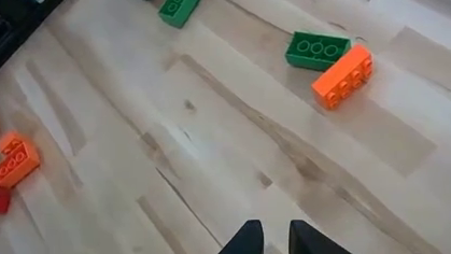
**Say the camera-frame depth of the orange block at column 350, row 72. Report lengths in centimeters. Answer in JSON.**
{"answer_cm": 34}

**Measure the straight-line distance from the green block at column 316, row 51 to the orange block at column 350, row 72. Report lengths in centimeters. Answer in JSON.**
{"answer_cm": 6}

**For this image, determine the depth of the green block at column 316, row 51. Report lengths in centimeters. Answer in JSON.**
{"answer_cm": 39}

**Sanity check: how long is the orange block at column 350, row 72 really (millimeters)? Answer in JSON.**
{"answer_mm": 68}

